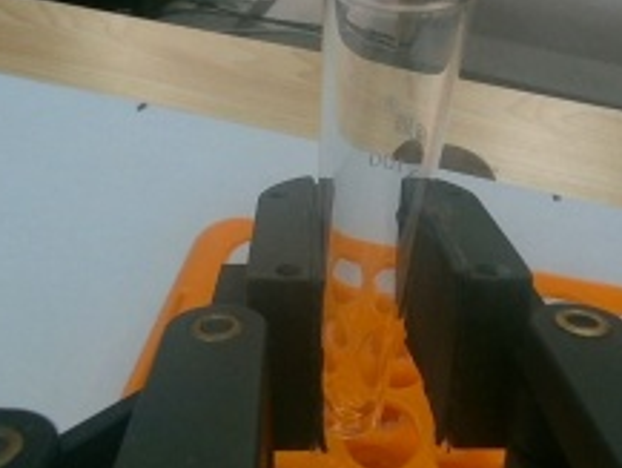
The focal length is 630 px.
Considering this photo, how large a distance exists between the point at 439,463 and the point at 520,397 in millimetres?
79

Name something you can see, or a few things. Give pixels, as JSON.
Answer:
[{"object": "clear glass test tube", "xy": [396, 67]}]

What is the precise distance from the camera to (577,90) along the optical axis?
4.794 ft

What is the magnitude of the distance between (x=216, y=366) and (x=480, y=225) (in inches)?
1.70

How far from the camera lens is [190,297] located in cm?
17.8

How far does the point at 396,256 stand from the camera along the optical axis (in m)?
0.09

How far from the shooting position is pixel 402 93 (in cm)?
6.9

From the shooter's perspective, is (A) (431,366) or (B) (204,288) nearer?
(A) (431,366)

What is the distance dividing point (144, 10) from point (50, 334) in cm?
144.9

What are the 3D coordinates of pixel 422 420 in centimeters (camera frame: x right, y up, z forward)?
(2.8, -4.7, 15.6)

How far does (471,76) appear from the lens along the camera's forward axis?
1489 mm

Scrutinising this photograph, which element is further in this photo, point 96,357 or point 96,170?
point 96,170

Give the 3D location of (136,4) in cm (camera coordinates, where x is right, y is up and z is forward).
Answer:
(-41.8, 54.8, 149.3)

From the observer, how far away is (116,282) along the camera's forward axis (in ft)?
0.79

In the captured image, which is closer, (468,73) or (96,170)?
(96,170)

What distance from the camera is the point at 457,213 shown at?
9.1 cm

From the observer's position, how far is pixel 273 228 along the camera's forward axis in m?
0.09
